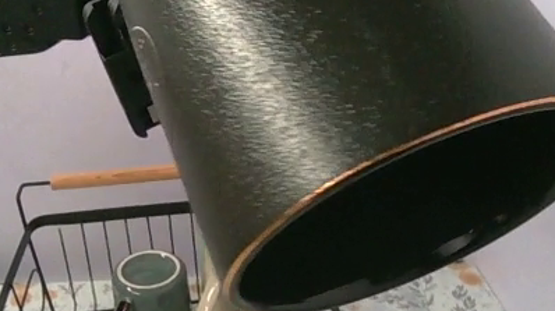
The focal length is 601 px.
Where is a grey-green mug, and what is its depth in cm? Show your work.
Position in the image: (152, 304)
Edges: (116, 305), (190, 305)
Span in pixels = 190 - 116 = 74 px
Physical span ≈ 8.4 cm
Distance from the camera = focal length * physical span / span in pixels = 601 * 8.4 / 74 = 68.2 cm
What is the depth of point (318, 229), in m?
0.147
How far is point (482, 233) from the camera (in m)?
0.137
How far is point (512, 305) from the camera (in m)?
0.731
